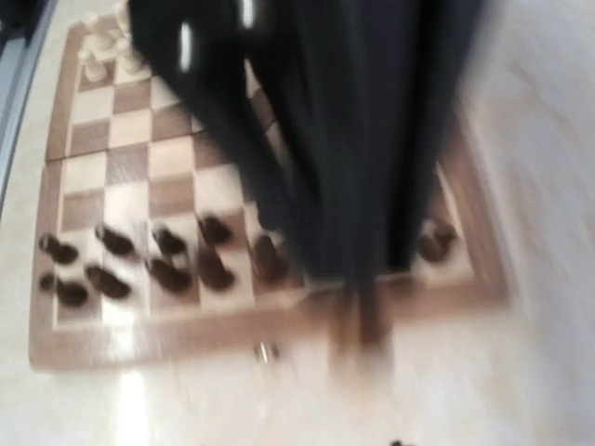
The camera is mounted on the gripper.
<question>Between the surface at (308, 235) and the surface at (499, 268), which is at greater depth?</question>
<answer>The surface at (499, 268)</answer>
<question>I'd like to know the distance between the surface at (500, 423) and the surface at (308, 235). Give it in centimetres.</question>
<answer>22.5 centimeters</answer>
<question>what depth is the surface at (500, 423) at
Give it in centimetres.</question>
<answer>25.0 centimeters</answer>
<question>The surface at (232, 65) or the surface at (230, 189), which one's closer?</question>
<answer>The surface at (232, 65)</answer>
<question>Tell me how far it is between the surface at (232, 65) and the surface at (351, 183). Give it in centimetres.</question>
<answer>4.1 centimeters</answer>
<question>Need to know the nearer one: the surface at (59, 421) or the surface at (351, 183).</question>
<answer>The surface at (351, 183)</answer>
